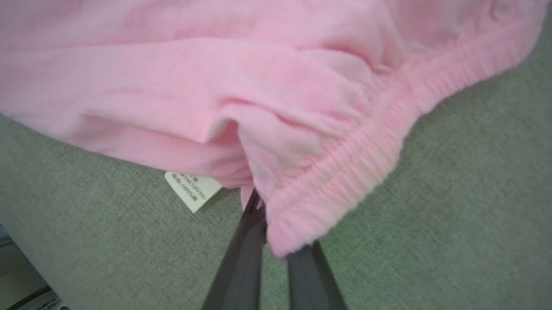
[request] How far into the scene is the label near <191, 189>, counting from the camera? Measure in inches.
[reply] It's roughly 4.5 inches from the lens.
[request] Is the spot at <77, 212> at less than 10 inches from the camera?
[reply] Yes.
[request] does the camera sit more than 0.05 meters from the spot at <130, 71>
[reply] Yes.
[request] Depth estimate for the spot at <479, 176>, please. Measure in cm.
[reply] About 11.5 centimeters.
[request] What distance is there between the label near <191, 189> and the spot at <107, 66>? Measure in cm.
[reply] approx 7.5 centimeters
